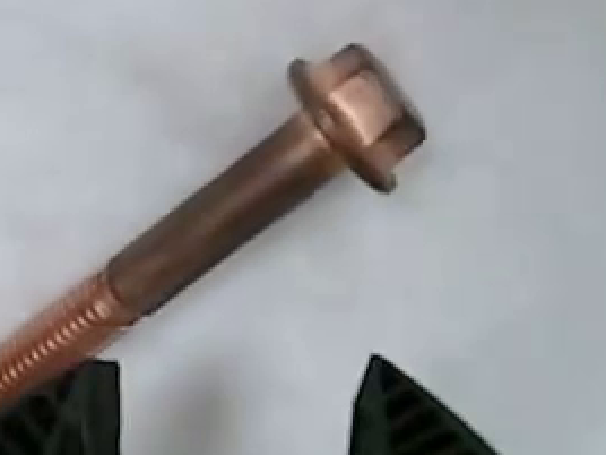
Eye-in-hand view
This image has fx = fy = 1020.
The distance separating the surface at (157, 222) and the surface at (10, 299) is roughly 26 millimeters.
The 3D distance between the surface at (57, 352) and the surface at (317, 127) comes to 52 millimeters.
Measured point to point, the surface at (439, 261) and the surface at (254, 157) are 36 millimeters apart.
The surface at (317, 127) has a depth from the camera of 141 millimeters.
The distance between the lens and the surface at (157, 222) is 149 millimeters.
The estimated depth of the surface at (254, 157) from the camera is 144 millimeters.
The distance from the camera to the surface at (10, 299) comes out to 152 millimeters.
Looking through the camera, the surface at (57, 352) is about 152 millimeters away.
